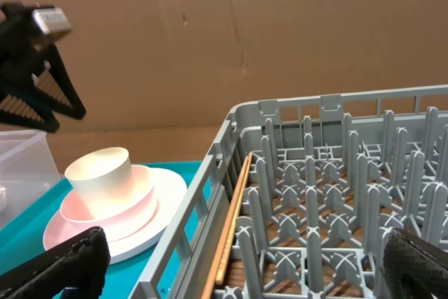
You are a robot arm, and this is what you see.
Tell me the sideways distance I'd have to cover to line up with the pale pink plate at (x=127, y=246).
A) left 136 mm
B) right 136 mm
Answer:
A
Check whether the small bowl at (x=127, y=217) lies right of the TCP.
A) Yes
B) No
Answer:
B
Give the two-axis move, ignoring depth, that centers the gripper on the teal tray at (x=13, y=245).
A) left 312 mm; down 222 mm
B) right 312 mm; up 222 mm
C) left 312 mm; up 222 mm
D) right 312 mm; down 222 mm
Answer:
A
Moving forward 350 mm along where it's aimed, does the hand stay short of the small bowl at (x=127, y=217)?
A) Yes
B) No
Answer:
B
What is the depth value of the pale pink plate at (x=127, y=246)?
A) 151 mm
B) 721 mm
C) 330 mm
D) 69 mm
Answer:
C
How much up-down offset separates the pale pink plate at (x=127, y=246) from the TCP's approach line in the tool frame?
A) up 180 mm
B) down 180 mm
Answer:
B
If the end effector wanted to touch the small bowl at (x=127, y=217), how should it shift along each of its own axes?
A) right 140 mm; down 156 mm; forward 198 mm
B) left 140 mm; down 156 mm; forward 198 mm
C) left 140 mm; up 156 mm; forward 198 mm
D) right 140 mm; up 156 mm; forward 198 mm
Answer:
B
